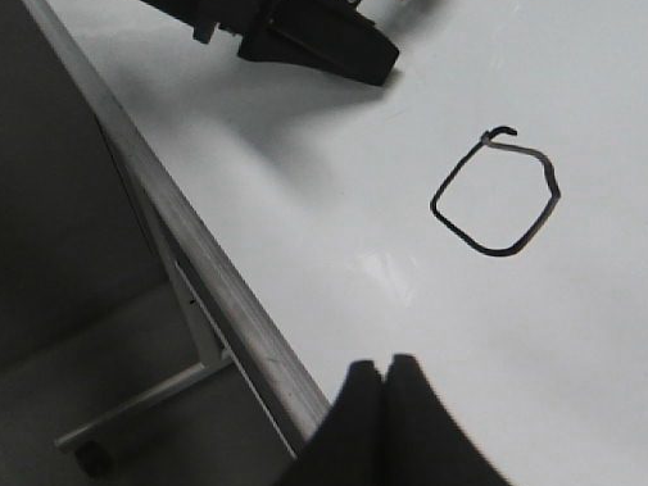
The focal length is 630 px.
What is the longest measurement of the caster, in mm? 75 mm
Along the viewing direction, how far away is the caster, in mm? 1192 mm
